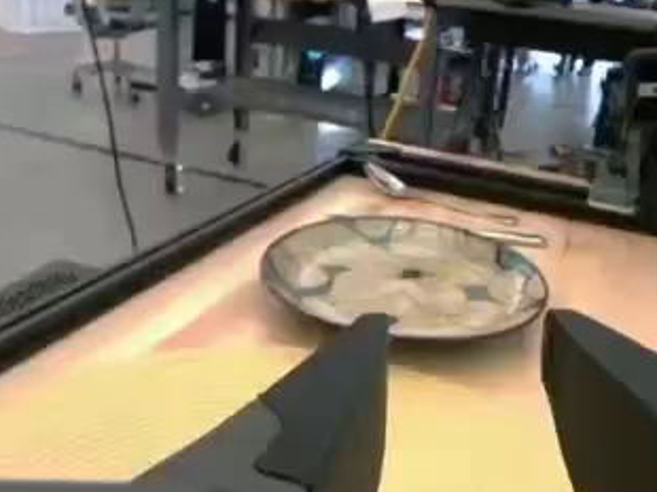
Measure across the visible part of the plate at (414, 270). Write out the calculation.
Physical size ≈ 21.7 cm
Edge pixels: (264, 257), (547, 297)
Size in the image = √((547 - 264)² + (297 - 257)²) = 286 px
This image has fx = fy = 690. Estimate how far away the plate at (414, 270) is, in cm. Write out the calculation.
Distance = focal length × physical size / size in the image = 690 × 21.7 / 286 = 52.4 cm
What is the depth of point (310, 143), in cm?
388.4
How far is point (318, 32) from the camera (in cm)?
303.4
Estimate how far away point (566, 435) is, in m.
0.10
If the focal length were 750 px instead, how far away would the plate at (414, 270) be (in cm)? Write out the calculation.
Distance = focal length × physical size / size in the image = 750 × 21.7 / 286 = 56.9 cm
